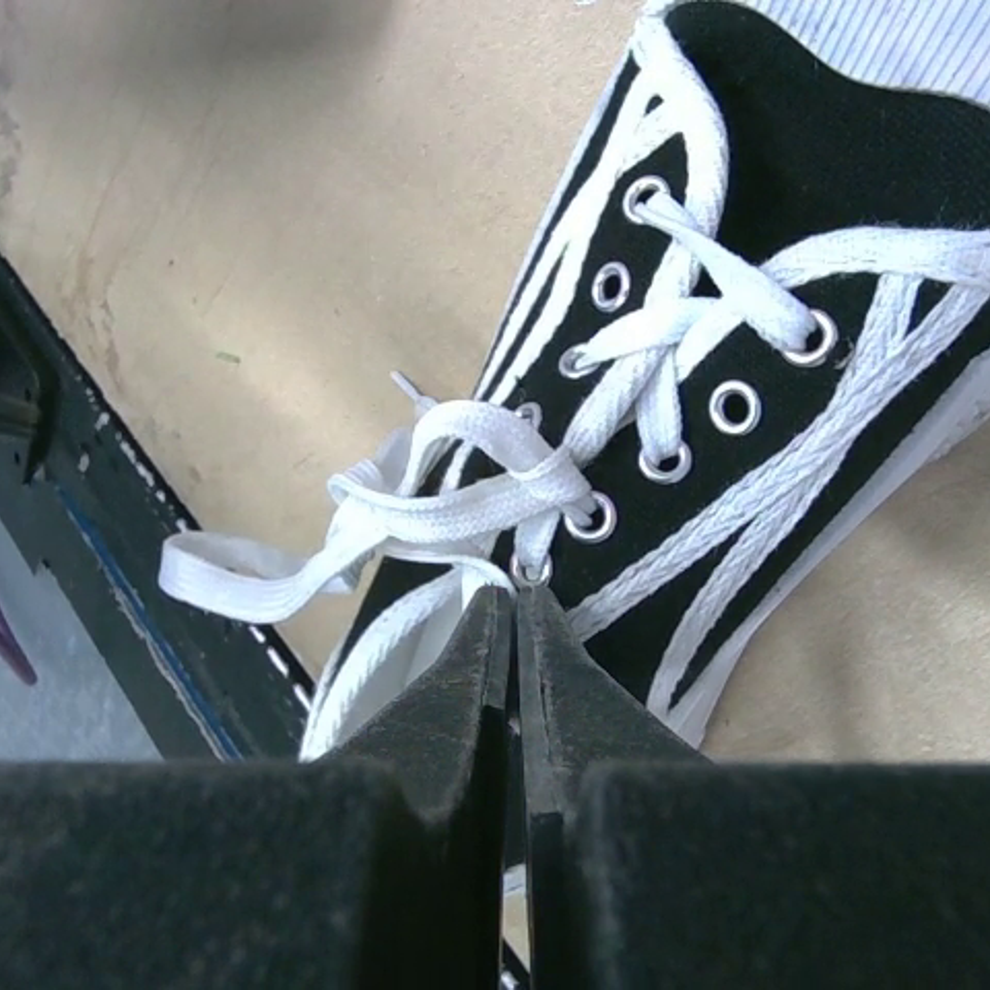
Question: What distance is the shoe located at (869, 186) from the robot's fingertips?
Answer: It measures 0.084 meters.

